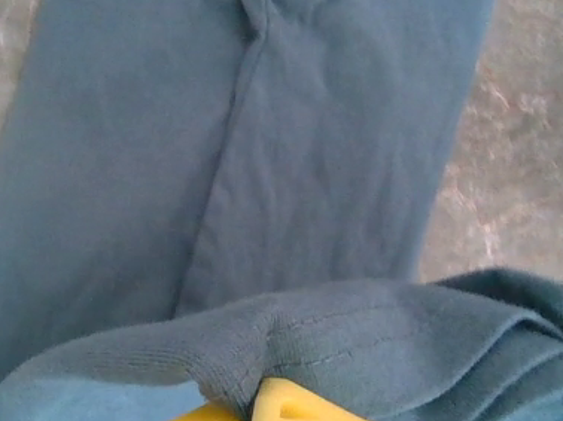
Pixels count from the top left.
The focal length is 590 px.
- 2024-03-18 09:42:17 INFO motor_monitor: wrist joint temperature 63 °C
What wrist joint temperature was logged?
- 63 °C
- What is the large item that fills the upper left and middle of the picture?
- It is a piece of blue-grey cloth, which looks like part of a garment.
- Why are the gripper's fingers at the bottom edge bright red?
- They aren't red; the gripper's fingers are yellow.
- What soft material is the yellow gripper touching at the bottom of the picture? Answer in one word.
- Fabric
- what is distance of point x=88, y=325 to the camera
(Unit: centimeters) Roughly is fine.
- ~23 centimeters
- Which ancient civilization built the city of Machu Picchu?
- Machu Picchu was built by the Inca civilization.
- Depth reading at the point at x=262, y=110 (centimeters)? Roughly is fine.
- ~26 centimeters
